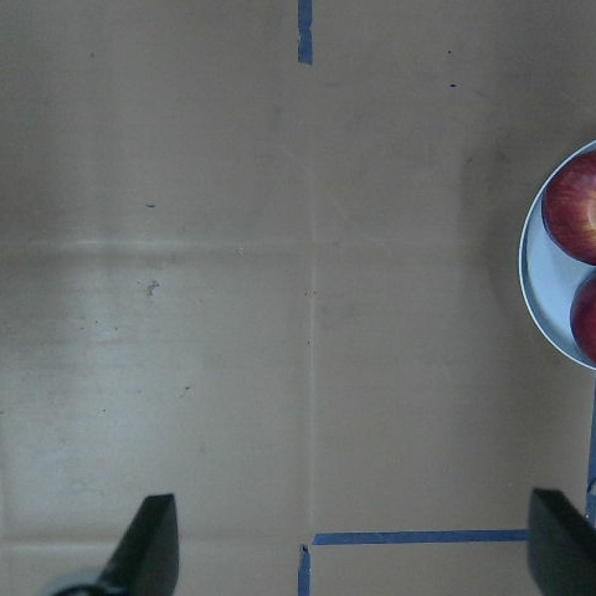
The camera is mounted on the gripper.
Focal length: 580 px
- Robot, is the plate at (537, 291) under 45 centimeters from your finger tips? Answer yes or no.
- Yes.
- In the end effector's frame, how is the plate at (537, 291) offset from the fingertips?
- 15.9 centimeters right, 3.6 centimeters up, 28.1 centimeters forward.
